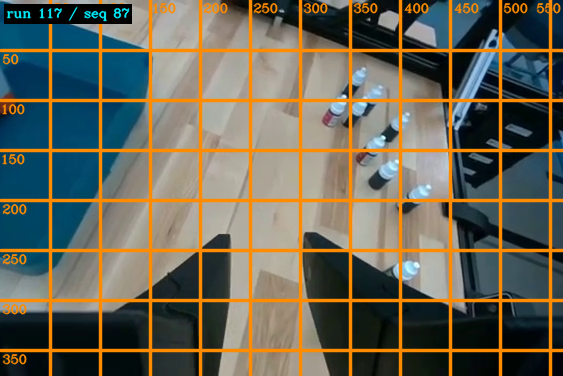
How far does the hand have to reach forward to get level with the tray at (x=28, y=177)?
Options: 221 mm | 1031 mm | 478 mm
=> 221 mm
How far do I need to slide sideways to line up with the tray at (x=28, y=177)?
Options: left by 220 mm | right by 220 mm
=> left by 220 mm
